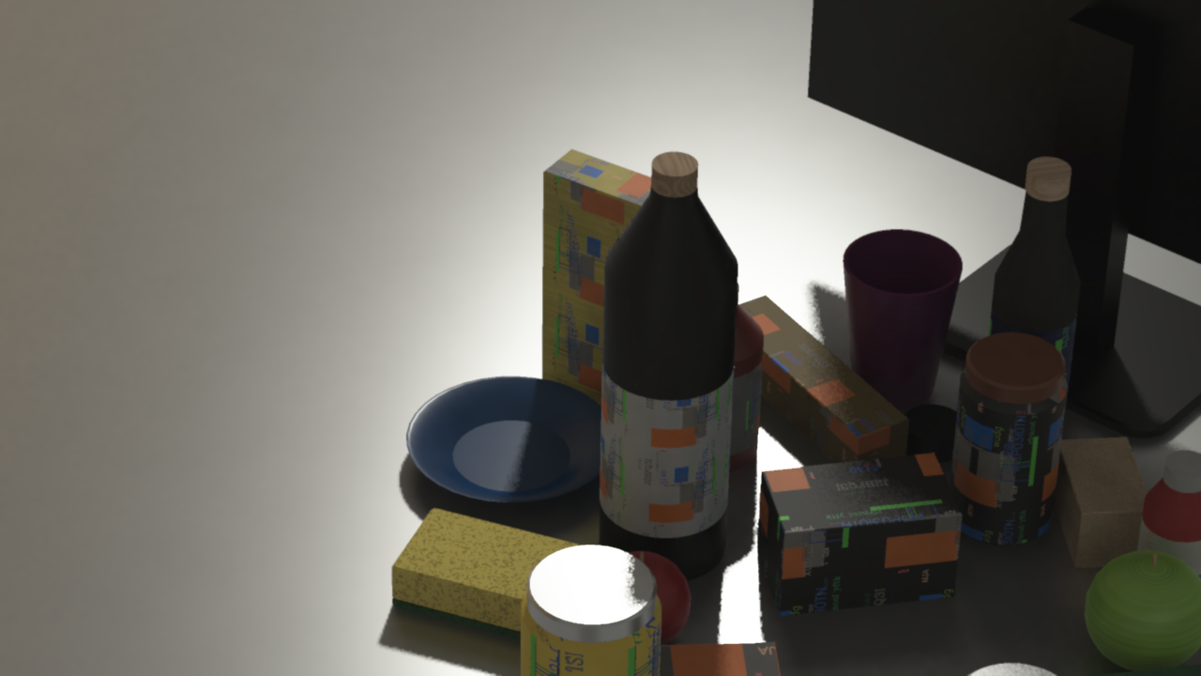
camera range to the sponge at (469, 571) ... 2.3 m
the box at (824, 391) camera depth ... 2.5 m
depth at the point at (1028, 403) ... 2.3 m
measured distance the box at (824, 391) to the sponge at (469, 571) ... 0.3 m
